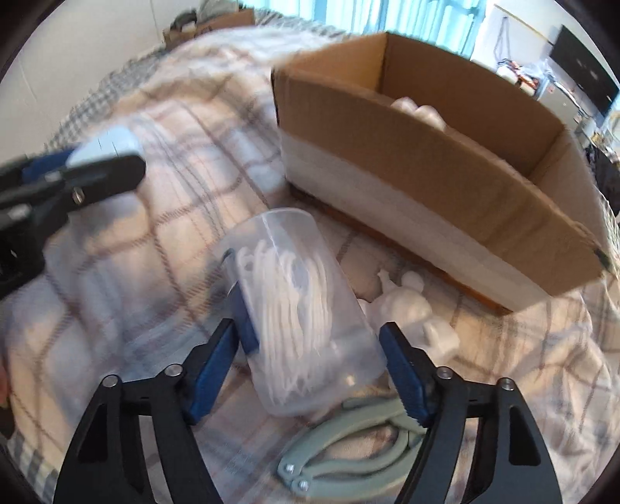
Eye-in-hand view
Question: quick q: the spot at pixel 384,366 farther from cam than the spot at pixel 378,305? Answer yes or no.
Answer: no

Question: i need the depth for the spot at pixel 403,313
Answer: I'd say 12.4 centimetres.

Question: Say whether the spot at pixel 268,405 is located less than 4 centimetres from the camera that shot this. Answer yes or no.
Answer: no

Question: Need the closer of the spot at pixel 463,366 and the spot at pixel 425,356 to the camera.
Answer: Looks like the spot at pixel 425,356.

